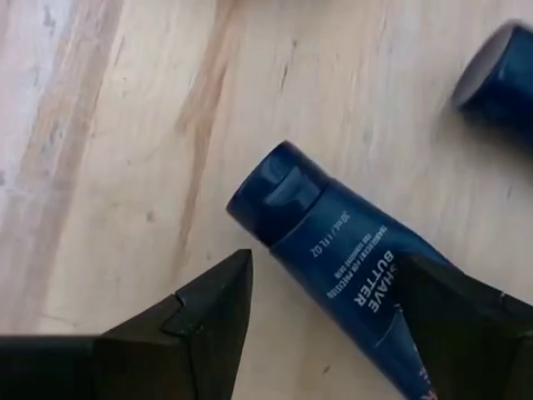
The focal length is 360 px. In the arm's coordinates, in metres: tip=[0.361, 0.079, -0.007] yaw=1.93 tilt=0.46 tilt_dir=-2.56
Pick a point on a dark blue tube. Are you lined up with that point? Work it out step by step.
Dark blue tube: at (353, 261)
Where the gripper would land: (323, 263)
Offset right in the image ≈ 0.007 m
Offset up in the image ≈ 0.003 m
Image right, in the arm's axes = (cos(yaw), sin(yaw)) = (cos(1.93), sin(1.93)) = (-0.352, 0.936)
Image up, in the arm's axes = (-sin(yaw), cos(yaw)) = (-0.936, -0.352)
Move = offset right × image right + offset up × image up = 0.007 × (-0.352, 0.936) + 0.003 × (-0.936, -0.352) = (-0.005, 0.005) m
Goal = tip + move = (0.361, 0.079) + (-0.005, 0.005) = (0.356, 0.084) m
Distance to move = √((-0.005)² + 0.005²) = 0.007 m
Lined up (within 0.02 m)? 0.007 < 0.02, so yes
